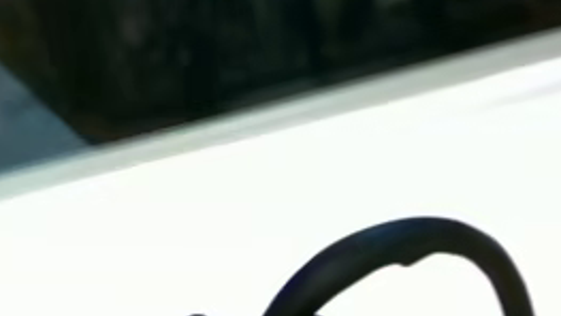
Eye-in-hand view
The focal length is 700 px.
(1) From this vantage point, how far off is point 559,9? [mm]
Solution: Approximately 574 mm.
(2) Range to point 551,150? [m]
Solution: Approximately 0.564 m.
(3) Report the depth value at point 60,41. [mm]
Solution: Approximately 509 mm.
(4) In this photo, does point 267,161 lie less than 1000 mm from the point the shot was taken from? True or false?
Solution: True.
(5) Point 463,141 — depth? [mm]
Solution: Approximately 547 mm.
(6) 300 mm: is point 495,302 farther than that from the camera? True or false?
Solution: True.
